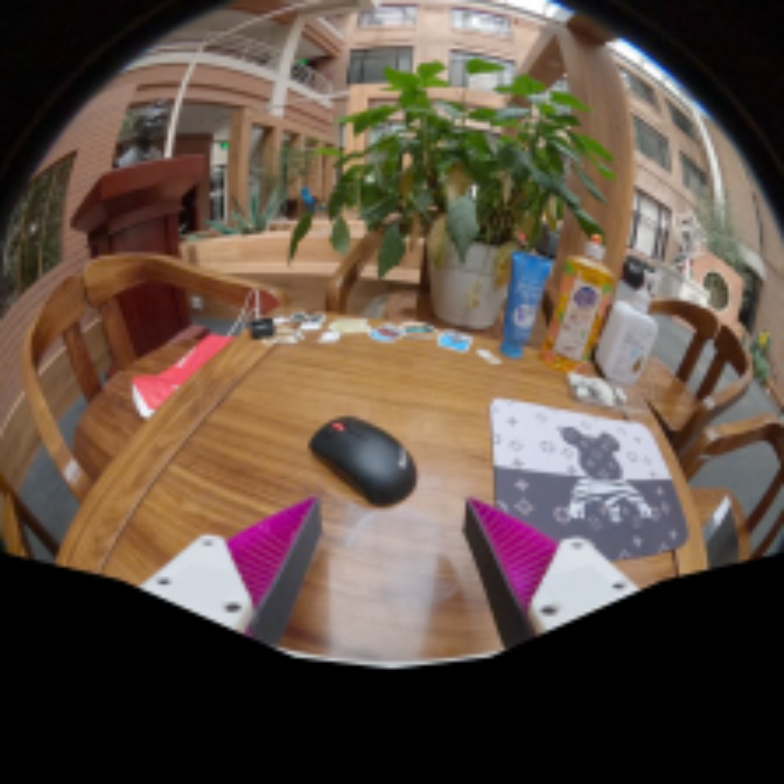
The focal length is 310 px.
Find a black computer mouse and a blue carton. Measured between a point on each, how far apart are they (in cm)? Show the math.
Black computer mouse: at (362, 456), depth ≈ 23.9 cm
Blue carton: at (530, 302), depth ≈ 40.0 cm
Gap across the image ≈ 28.7 cm
Depth gap = 40.0 - 23.9 = 16.1 cm
Total distance = √(gap across the image² + depth gap²) = √(28.7² + 16.1²) = 32.9 cm
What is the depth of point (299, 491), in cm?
23.5
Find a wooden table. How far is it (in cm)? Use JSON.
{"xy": [246, 439], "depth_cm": 27.4}
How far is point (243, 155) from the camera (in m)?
3.34
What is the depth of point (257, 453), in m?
0.26
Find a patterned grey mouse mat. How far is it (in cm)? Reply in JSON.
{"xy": [586, 474], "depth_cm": 26.1}
